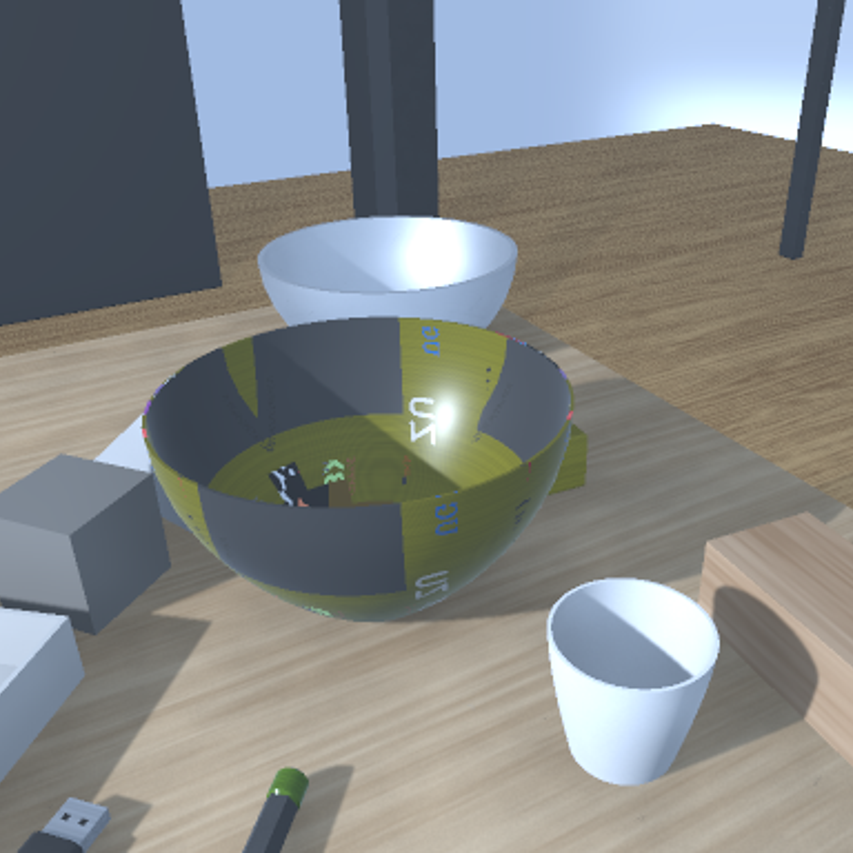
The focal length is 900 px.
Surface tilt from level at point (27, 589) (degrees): 90
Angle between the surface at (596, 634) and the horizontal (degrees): 80
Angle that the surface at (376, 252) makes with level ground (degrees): 70
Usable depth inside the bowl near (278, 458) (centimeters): 7
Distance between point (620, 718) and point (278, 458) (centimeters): 17
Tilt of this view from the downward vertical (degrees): 62
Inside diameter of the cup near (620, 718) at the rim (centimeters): 4
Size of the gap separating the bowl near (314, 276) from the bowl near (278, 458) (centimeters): 7
